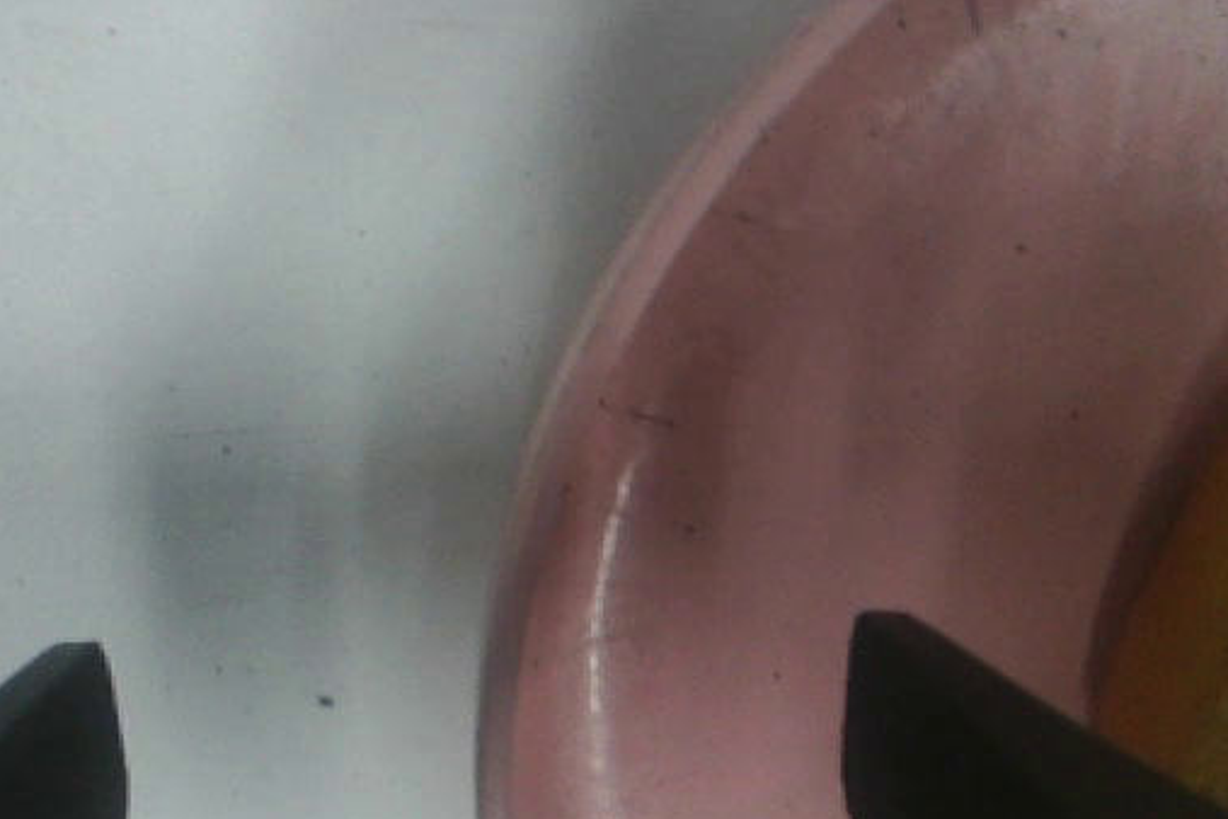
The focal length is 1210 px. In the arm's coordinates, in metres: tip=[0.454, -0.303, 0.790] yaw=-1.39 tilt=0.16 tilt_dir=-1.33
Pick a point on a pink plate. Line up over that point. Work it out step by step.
Pink plate: at (846, 345)
Where the gripper would land: (413, 547)
Offset right in the image: about 0.052 m
Offset up in the image: about 0.027 m
Image right, in the arm's axes = (cos(yaw), sin(yaw)) = (cos(-1.39), sin(-1.39)) = (0.180, -0.984)
Image up, in the arm's axes = (-sin(yaw), cos(yaw)) = (0.984, 0.180)
Move = offset right * image right + offset up * image up = 0.052 * (0.180, -0.984) + 0.027 * (0.984, 0.180) = (0.036, -0.046) m
Goal = tip + move = (0.454, -0.303) + (0.036, -0.046) = (0.490, -0.349) m
Distance to move = sqrt(0.036^2 + (-0.046)^2) = 0.058 m
Lined up before moving (within 0.02 m)? 0.058 >= 0.02, so no
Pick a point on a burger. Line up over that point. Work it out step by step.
Burger: at (1183, 665)
Where the gripper would land: (413, 547)
Offset right in the image: about 0.086 m
Offset up in the image: about -0.007 m
Image right, in the arm's axes = (cos(yaw), sin(yaw)) = (cos(-1.39), sin(-1.39)) = (0.180, -0.984)
Image up, in the arm's axes = (-sin(yaw), cos(yaw)) = (0.984, 0.180)
Move = offset right * image right + offset up * image up = 0.086 * (0.180, -0.984) + (-0.007) * (0.984, 0.180) = (0.009, -0.086) m
Goal = tip + move = (0.454, -0.303) + (0.009, -0.086) = (0.463, -0.389) m
Distance to move = sqrt(0.009^2 + (-0.086)^2) = 0.086 m
Lined up before moving (within 0.02 m)? 0.086 >= 0.02, so no
